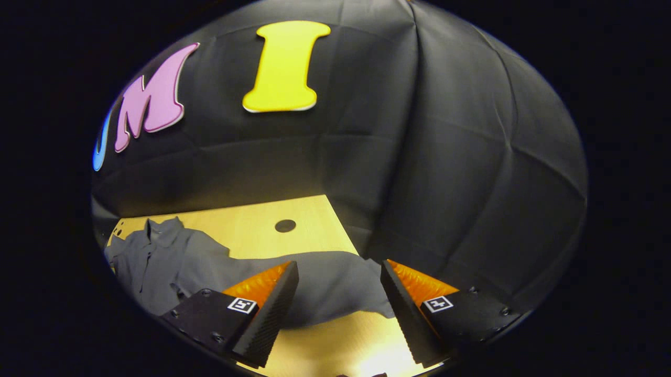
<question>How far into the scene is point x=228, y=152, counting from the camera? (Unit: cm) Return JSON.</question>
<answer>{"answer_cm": 33.2}</answer>
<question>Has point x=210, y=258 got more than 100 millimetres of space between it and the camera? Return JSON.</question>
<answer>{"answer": true}</answer>
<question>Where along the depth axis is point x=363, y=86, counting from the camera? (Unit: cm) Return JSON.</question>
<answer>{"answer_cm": 33.7}</answer>
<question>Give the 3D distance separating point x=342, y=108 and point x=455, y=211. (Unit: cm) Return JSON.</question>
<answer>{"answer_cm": 39.4}</answer>
